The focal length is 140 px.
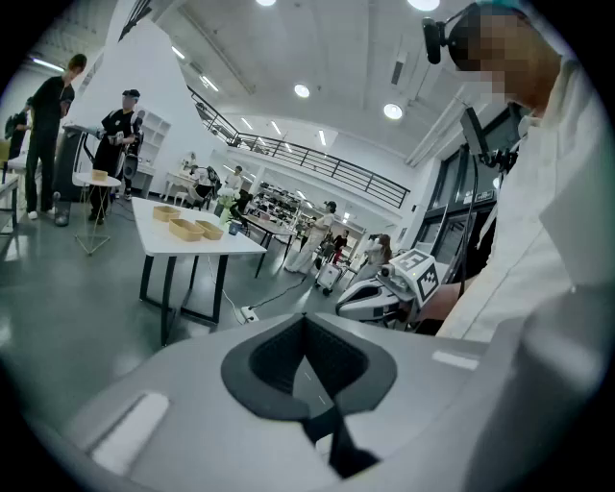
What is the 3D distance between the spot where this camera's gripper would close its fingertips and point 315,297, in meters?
2.39

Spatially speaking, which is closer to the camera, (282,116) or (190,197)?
(190,197)

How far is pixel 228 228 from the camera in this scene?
993 mm

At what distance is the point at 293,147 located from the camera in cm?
468.9

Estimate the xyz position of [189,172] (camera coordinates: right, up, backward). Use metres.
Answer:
(-3.263, 2.031, -3.228)

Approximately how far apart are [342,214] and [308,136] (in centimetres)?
318.1

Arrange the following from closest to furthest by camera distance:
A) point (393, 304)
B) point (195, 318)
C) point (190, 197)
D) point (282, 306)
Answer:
1. point (393, 304)
2. point (195, 318)
3. point (282, 306)
4. point (190, 197)

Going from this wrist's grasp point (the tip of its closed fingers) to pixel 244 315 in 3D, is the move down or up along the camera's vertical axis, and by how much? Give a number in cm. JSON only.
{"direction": "down", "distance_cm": 66.9}

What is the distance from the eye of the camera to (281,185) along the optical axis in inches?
199.97

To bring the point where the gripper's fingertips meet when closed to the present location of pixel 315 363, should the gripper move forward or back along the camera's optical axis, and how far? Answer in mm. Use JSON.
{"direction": "back", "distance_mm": 25}

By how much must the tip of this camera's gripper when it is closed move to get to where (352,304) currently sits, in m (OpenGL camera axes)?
(0.071, -0.047, -0.114)

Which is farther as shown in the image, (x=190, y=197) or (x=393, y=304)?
(x=190, y=197)

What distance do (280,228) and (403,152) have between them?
4727 mm

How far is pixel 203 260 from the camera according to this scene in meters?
1.72

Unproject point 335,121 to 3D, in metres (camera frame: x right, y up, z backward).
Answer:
(1.029, 4.063, -3.908)

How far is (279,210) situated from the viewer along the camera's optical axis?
4629 mm

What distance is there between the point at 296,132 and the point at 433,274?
619.9 centimetres

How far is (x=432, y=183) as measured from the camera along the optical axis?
2863 millimetres

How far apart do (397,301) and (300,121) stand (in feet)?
19.93

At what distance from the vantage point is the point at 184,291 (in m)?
1.09

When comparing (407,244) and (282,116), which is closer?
(407,244)

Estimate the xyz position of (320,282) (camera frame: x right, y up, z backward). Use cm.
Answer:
(28.2, -69.0, -255.0)

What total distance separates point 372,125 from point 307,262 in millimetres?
4606

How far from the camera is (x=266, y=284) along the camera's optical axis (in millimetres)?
2067

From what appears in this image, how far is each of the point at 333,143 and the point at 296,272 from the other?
4464mm

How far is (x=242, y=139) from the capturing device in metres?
4.68

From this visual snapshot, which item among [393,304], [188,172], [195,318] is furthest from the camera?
[188,172]
